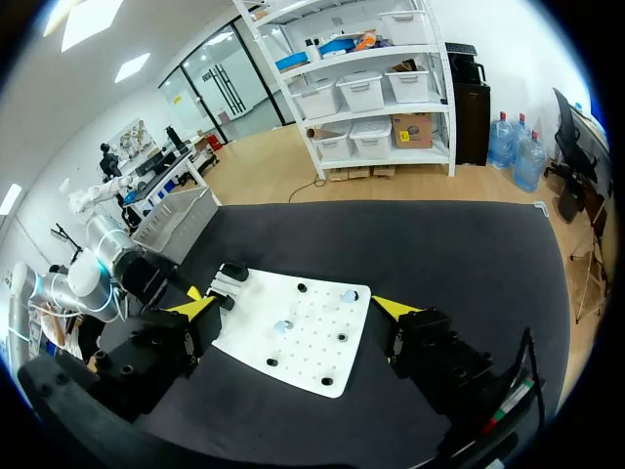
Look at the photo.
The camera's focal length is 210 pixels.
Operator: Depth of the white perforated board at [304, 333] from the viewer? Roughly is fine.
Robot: approximately 10 inches
